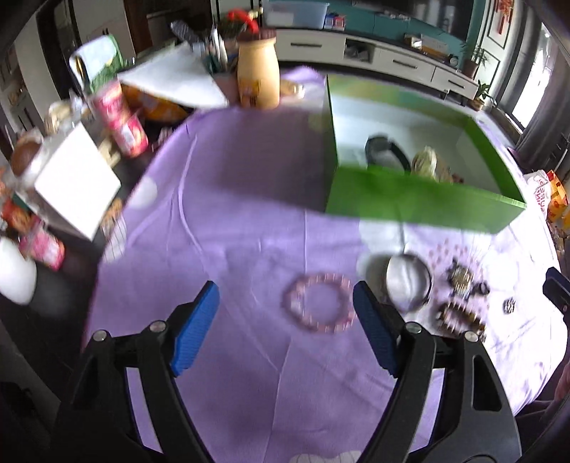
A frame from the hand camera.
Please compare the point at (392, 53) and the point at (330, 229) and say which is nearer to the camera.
The point at (330, 229).
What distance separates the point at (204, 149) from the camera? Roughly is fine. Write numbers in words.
Two hundred seventy-seven millimetres.
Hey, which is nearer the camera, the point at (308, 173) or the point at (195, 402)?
The point at (195, 402).
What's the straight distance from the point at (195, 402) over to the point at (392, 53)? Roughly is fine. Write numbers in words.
Two thousand one hundred millimetres.
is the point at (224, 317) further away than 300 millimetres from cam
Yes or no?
No.
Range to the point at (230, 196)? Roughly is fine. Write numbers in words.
Two hundred thirty-four millimetres.
